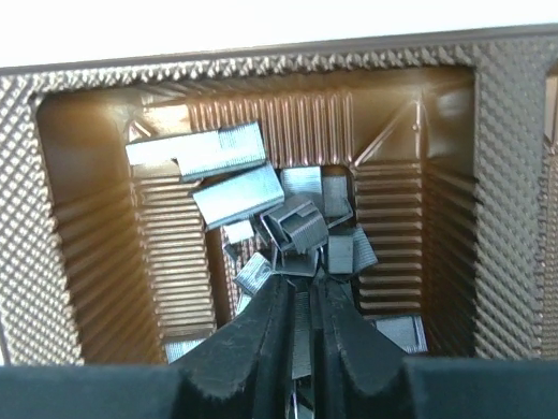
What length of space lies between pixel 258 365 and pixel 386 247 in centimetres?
8.2

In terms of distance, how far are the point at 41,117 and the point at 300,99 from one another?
0.070 meters

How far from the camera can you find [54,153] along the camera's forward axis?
0.111 m

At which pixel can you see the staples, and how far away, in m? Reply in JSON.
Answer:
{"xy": [239, 194], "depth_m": 0.147}

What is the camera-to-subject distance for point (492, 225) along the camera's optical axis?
0.105m

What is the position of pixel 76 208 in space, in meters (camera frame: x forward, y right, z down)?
(0.118, -0.049, 0.000)

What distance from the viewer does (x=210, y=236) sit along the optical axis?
0.153 metres

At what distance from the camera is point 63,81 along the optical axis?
0.344ft

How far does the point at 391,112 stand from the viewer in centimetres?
14.1

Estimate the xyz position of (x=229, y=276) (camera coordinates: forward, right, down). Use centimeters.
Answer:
(15.6, -1.6, 2.2)

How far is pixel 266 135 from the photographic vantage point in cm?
14.6

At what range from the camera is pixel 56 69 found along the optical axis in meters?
0.106

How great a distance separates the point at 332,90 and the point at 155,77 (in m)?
0.057

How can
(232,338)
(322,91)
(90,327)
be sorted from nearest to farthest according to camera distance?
(232,338) < (90,327) < (322,91)

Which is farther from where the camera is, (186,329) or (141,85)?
(186,329)

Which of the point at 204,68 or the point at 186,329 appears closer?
the point at 204,68

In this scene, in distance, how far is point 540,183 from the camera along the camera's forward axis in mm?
102
